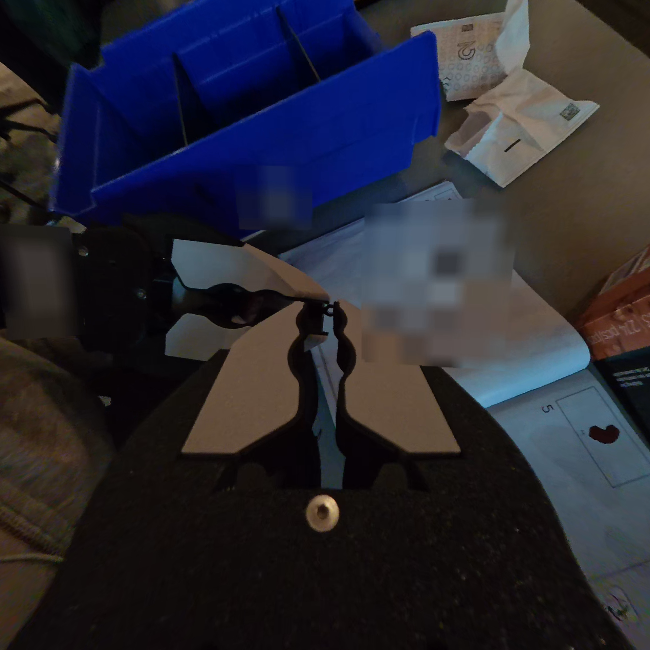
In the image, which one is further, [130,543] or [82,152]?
[82,152]

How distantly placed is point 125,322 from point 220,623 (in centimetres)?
15.9

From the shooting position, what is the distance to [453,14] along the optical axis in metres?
0.33

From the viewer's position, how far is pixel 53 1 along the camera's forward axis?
461 millimetres

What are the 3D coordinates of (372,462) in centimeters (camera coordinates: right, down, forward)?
(1.2, 3.6, 7.0)

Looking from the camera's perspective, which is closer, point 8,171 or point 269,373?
point 269,373

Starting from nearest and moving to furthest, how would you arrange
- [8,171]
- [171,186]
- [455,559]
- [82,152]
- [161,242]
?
[455,559] → [161,242] → [171,186] → [82,152] → [8,171]

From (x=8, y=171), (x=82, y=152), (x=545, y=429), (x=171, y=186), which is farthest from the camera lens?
(x=8, y=171)

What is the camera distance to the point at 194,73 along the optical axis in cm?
29.9

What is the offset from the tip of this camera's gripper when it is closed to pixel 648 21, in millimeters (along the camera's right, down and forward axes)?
(315, -285, 122)

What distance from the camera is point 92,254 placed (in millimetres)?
152

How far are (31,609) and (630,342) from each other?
0.36 m

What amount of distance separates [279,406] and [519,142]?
12.43 inches

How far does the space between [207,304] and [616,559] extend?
0.930 ft

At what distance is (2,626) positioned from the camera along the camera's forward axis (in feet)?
0.44

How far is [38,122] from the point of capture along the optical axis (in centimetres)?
186.0

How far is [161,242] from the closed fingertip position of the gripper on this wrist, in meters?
0.10

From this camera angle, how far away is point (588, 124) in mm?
245

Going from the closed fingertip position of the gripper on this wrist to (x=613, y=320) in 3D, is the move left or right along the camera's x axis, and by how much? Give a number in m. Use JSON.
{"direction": "right", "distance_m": 0.171}

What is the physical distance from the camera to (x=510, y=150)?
24.6cm

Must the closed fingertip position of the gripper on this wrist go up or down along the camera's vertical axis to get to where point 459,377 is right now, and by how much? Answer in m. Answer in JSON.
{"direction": "down", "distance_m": 0.048}

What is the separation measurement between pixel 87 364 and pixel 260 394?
26.9cm

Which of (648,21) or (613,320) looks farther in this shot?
(648,21)

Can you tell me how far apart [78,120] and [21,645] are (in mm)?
362

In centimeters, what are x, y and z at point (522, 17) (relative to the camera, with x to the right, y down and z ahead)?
(18.0, -28.0, 24.8)

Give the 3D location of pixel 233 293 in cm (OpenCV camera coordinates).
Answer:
(-6.0, -2.1, 17.9)

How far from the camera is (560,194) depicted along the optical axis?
9.08 inches
